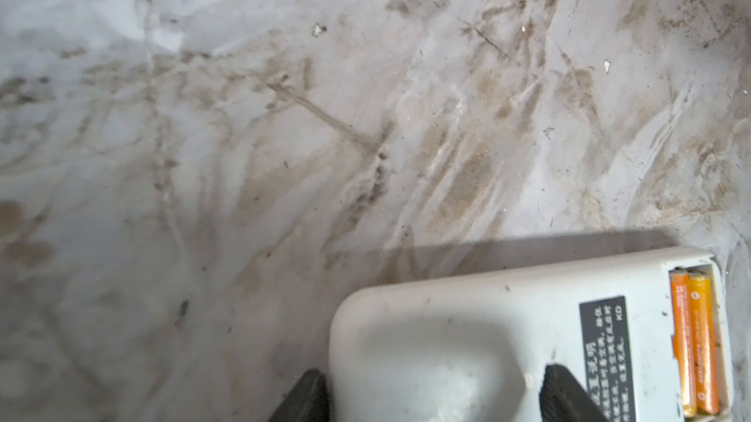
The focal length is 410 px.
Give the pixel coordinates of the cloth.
no cloth visible
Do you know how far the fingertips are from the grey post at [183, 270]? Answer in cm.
not visible
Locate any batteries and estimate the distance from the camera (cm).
[695, 344], 12.8 cm
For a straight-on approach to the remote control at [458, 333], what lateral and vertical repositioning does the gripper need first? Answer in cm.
0.7 cm to the right, 0.9 cm up
